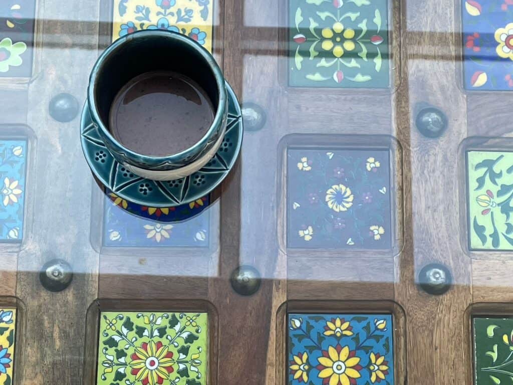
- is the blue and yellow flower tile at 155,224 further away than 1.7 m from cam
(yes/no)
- no
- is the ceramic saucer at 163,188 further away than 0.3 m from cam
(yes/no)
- yes
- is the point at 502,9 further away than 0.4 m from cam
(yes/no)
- yes
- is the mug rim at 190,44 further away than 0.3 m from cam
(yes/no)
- yes
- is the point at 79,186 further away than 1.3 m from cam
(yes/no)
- no
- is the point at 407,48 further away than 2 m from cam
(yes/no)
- no
